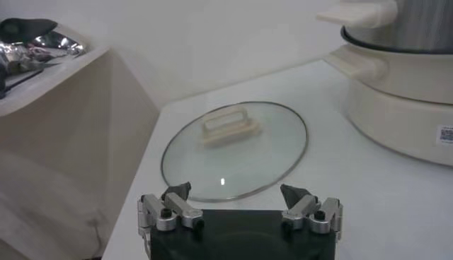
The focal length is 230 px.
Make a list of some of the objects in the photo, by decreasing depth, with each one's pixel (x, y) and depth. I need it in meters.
- metal kitchen utensil: [26, 45], 0.527 m
- glass pot lid: [236, 151], 0.429 m
- cream electric cooking pot: [397, 57], 0.253 m

